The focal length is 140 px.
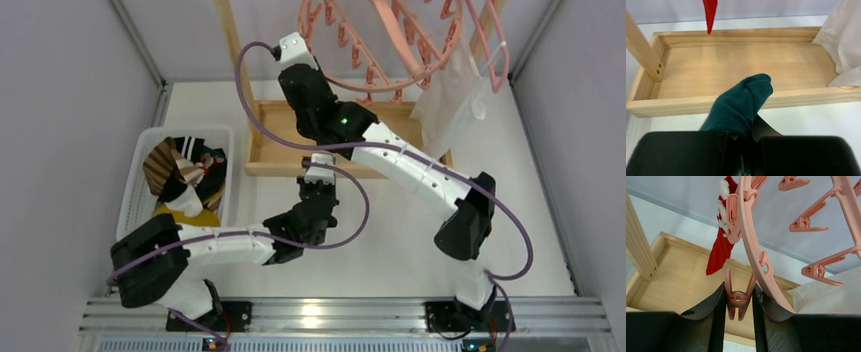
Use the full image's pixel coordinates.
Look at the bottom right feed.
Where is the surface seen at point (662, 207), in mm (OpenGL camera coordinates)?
(-293, 208, -514)

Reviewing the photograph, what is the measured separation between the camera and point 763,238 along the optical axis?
61.9 cm

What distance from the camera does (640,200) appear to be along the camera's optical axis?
494 millimetres

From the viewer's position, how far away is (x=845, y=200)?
0.466ft

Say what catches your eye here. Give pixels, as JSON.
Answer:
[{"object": "red sock", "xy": [719, 251]}]

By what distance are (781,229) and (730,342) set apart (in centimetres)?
43.4

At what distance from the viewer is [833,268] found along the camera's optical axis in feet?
2.375

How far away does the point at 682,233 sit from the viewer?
50.1cm

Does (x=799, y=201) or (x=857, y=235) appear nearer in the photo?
(x=857, y=235)

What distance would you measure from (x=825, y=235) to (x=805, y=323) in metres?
0.610

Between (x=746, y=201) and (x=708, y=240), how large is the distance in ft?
1.459

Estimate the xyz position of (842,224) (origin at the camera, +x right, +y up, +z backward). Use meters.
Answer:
(0.342, 0.140, -0.489)

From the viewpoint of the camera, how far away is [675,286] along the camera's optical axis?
16.58 inches

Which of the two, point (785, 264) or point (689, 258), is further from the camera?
point (785, 264)

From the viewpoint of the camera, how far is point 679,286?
42.6 centimetres

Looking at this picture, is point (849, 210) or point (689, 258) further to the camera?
point (689, 258)

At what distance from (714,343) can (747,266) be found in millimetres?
417

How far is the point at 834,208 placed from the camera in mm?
442
